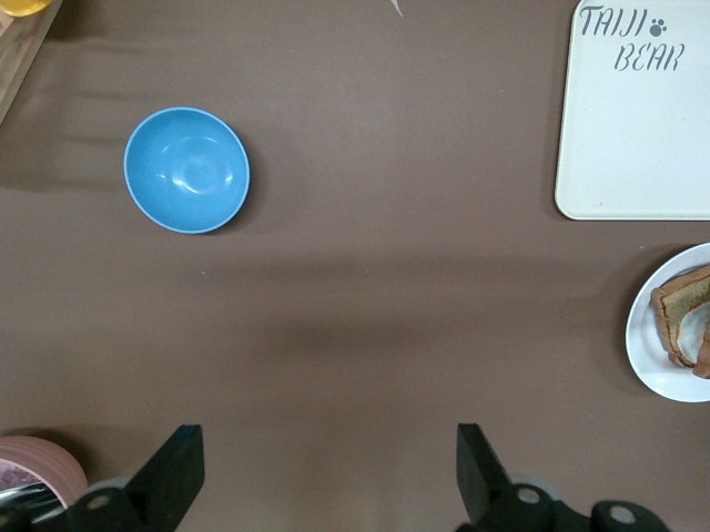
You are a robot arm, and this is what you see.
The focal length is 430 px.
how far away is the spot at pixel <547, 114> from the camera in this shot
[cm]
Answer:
around 51.5 cm
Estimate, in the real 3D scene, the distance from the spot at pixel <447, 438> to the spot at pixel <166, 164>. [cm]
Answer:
around 51.4 cm
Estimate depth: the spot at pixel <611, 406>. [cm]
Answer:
around 61.0 cm
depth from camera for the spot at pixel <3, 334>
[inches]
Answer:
around 21.5 in
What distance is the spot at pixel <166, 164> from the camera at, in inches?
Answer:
around 19.4 in
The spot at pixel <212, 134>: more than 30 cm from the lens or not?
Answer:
yes
